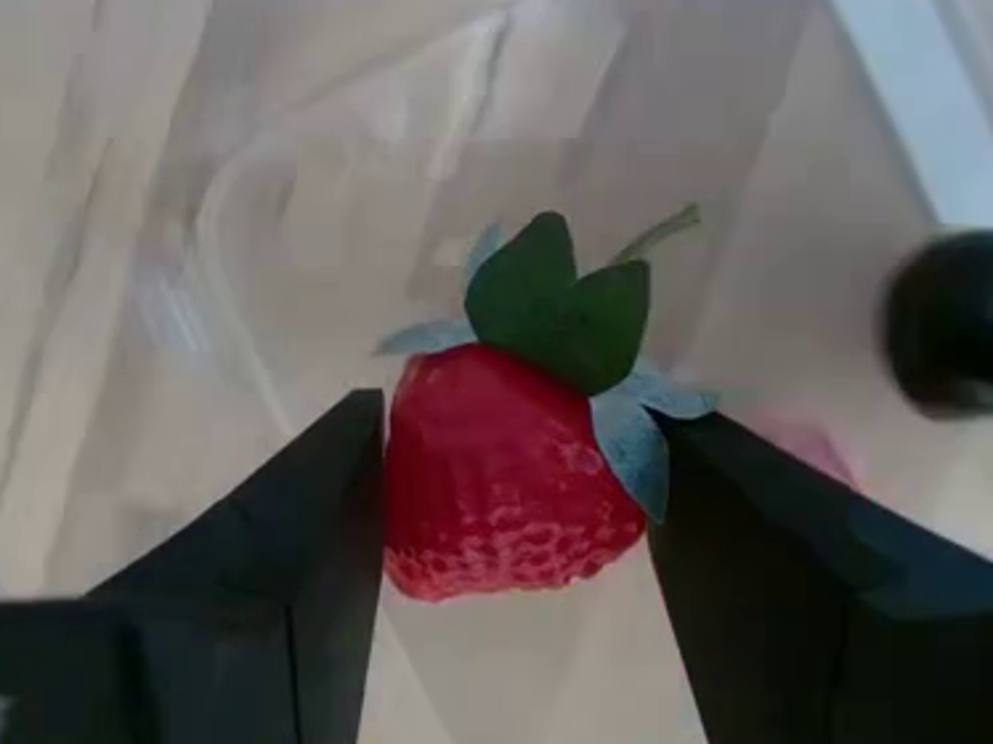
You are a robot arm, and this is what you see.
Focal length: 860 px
1. If I put my fingers on the left side of the dark berry at [989, 320], from the camera's view, are they between the dark berry at [989, 320] and the red strawberry at [495, 474]?
Yes.
2. If paper is unrolled rightward across the image from beyond both, which of the dark berry at [989, 320] or the green leafy cap at [553, 304] vanishes under it second?
The dark berry.
